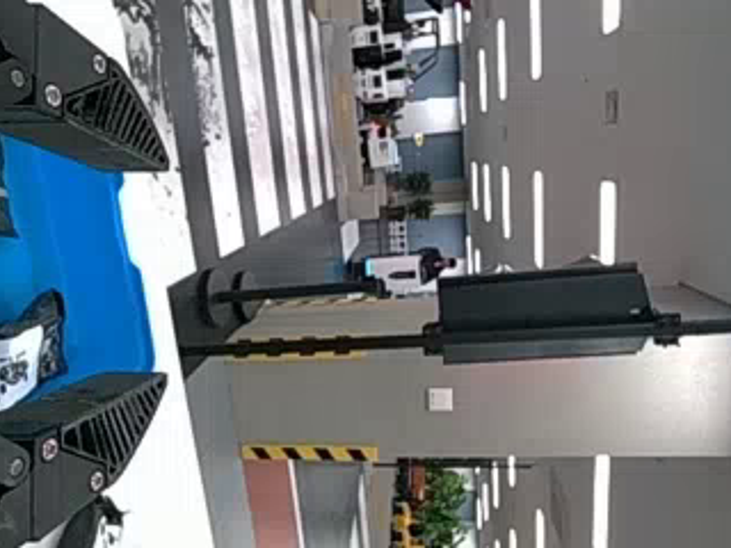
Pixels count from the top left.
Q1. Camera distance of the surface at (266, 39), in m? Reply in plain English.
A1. The surface at (266, 39) appears at a camera distance of 3.85 metres.

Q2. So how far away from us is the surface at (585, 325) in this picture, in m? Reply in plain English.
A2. The distance from the camera to the surface at (585, 325) comes out to 1.75 metres.

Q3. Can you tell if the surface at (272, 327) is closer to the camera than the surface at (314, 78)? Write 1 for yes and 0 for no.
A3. 1

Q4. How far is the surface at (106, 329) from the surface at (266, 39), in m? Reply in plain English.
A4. The vector from the surface at (106, 329) to the surface at (266, 39) has a length of 3.90 metres.

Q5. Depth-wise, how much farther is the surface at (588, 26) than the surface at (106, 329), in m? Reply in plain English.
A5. The range offset of the surface at (588, 26) beyond the surface at (106, 329) is 4.16 metres.

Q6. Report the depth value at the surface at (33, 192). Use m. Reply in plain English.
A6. The camera sees the surface at (33, 192) at a depth of 0.45 metres.

